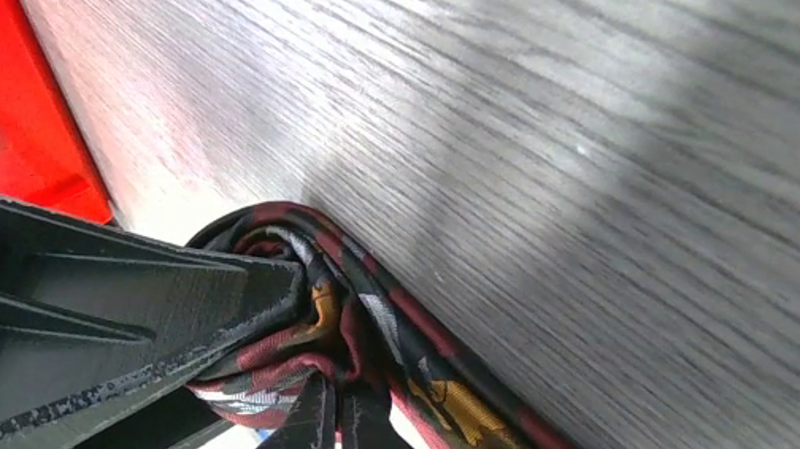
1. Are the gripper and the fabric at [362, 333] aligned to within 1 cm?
Nope
